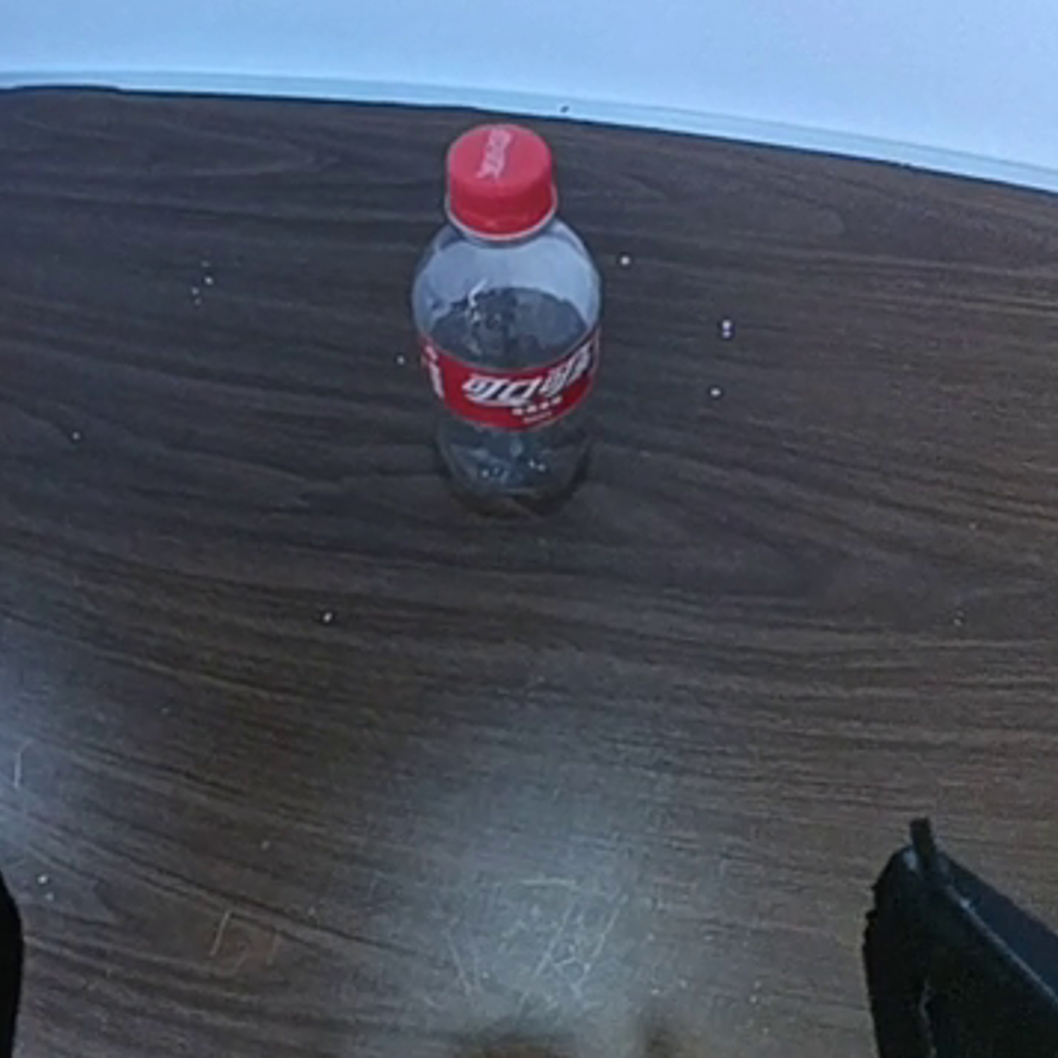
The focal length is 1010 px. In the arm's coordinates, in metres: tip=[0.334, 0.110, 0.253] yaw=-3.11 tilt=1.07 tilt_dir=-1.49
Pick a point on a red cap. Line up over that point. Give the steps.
Red cap: pixel (505, 197)
Where the gripper would land: (519, 1009)
Gap right in the image: about 0.011 m
Gap up in the image: about 0.197 m
Image right, in the arm's axes = (cos(yaw), sin(yaw)) = (cos(-3.11), sin(-3.11)) = (-1.000, -0.032)
Image up, in the arm's axes = (-sin(yaw), cos(yaw)) = (0.032, -1.000)
Move = gap right * image right + gap up * image up = 0.011 * (-1.000, -0.032) + 0.197 * (0.032, -1.000) = (-0.005, -0.197) m
Target = tip + move = (0.334, 0.110) + (-0.005, -0.197) = (0.329, -0.087) m
Distance to move = sqrt((-0.005)^2 + (-0.197)^2) = 0.197 m
Lined up already (within 0.02 m)? 0.197 >= 0.02, so no
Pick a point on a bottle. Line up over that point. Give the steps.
Bottle: pixel (505, 280)
Where the gripper would land: (519, 1009)
Gap right in the image: about 0.009 m
Gap up in the image: about 0.196 m
Image right, in the arm's axes = (cos(yaw), sin(yaw)) = (cos(-3.11), sin(-3.11)) = (-1.000, -0.032)
Image up, in the arm's axes = (-sin(yaw), cos(yaw)) = (0.032, -1.000)
Move = gap right * image right + gap up * image up = 0.009 * (-1.000, -0.032) + 0.196 * (0.032, -1.000) = (-0.003, -0.196) m
Target = tip + move = (0.334, 0.110) + (-0.003, -0.196) = (0.331, -0.086) m
Distance to move = sqrt((-0.003)^2 + (-0.196)^2) = 0.196 m
Lined up already (within 0.02 m)? 0.196 >= 0.02, so no
